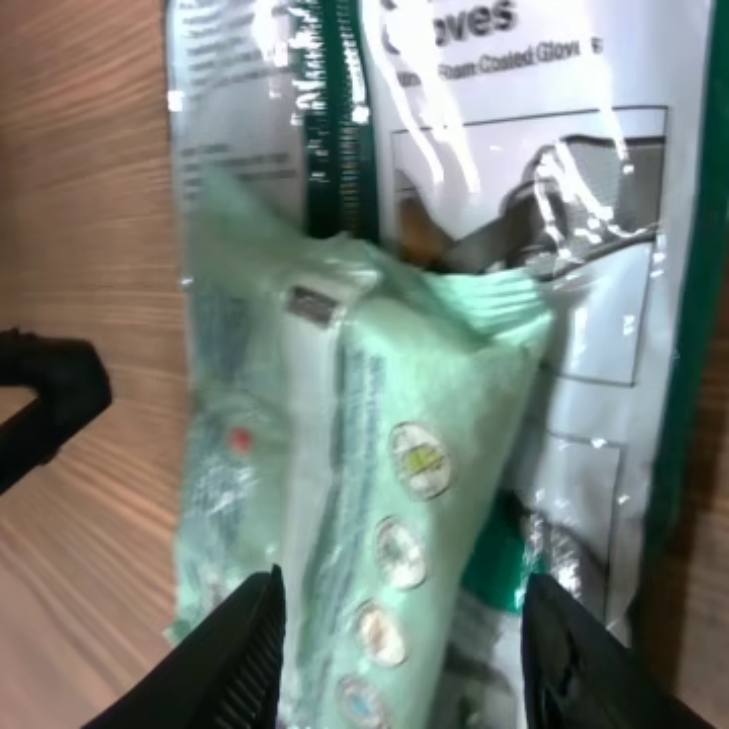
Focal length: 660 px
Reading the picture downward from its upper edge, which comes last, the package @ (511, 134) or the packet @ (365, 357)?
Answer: The packet
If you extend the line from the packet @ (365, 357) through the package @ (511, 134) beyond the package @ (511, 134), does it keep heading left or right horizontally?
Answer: Right
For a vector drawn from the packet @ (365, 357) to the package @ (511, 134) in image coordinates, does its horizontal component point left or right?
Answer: Right
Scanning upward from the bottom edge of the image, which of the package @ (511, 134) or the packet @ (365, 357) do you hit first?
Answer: The packet
